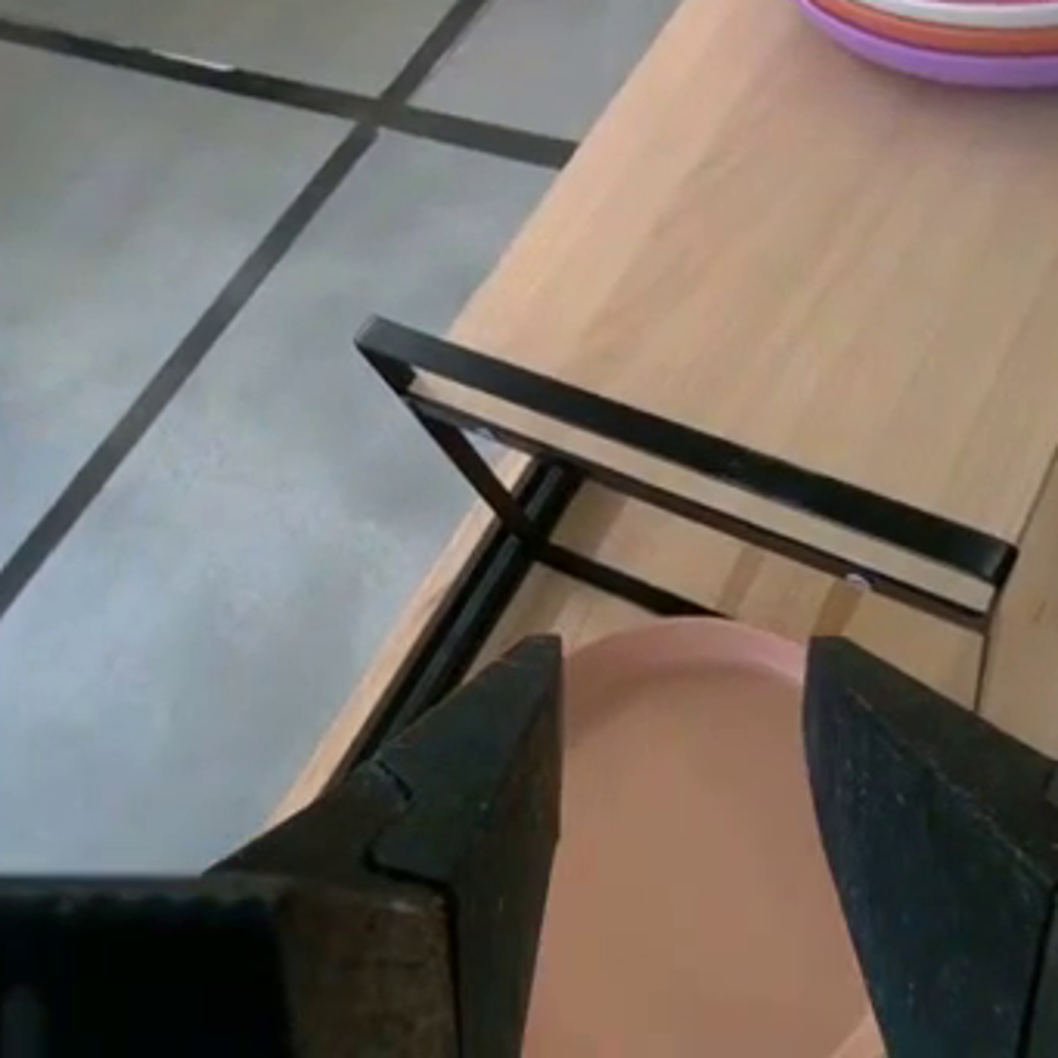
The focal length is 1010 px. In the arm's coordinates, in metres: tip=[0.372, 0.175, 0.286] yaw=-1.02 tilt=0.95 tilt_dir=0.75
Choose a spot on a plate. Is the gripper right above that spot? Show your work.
Plate: at (699, 966)
Going straight down, the gripper lands at: (867, 1004)
Gap right in the image ≈ -0.059 m
Gap up in the image ≈ 0.015 m
Image right, in the arm's axes = (cos(yaw), sin(yaw)) = (cos(-1.02), sin(-1.02)) = (0.523, -0.852)
Image up, in the arm's axes = (-sin(yaw), cos(yaw)) = (0.852, 0.523)
Move = gap right * image right + gap up * image up = -0.059 * (0.523, -0.852) + 0.015 * (0.852, 0.523) = (-0.018, 0.058) m
Target = tip + move = (0.372, 0.175) + (-0.018, 0.058) = (0.354, 0.233) m
Length of the move = sqrt((-0.018)^2 + 0.058^2) = 0.061 m
Lined up (within 0.02 m)? 0.061 >= 0.02, so no
